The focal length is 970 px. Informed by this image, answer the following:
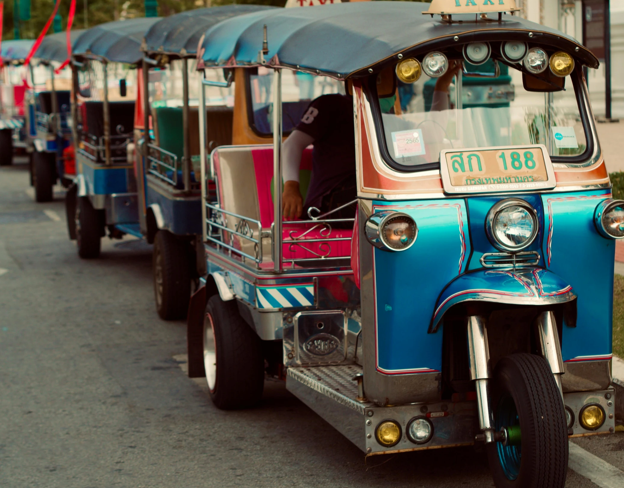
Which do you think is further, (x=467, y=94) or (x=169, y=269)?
(x=169, y=269)

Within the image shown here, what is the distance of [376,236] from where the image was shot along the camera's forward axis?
4003 millimetres

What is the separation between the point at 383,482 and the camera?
4.55m

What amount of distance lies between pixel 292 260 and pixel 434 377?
1.27 metres

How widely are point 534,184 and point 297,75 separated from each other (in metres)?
3.95

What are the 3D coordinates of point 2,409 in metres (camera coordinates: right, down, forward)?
(-1.88, 1.00, 5.89)

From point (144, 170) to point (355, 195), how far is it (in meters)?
3.72

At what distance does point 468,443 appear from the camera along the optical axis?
13.8 feet

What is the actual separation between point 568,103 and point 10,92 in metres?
17.9

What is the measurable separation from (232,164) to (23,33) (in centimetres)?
3203

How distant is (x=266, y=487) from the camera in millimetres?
4550

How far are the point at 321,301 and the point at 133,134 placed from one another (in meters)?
6.43

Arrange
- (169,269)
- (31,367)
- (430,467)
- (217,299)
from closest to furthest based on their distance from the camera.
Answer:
(430,467), (217,299), (31,367), (169,269)

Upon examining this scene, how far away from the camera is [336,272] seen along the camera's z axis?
5187 millimetres

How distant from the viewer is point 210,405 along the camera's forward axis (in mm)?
5927

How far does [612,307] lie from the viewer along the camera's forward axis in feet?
15.4

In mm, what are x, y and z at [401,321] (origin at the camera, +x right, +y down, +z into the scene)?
(377, 329, 4092)

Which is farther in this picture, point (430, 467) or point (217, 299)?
point (217, 299)

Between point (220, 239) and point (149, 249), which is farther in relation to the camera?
point (149, 249)

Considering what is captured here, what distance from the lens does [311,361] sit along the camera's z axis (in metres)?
5.02

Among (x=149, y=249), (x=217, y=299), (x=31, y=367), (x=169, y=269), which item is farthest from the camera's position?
(x=149, y=249)

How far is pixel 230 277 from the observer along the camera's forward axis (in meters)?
5.64

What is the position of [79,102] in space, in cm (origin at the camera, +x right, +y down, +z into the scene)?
(-301, -183, 1255)
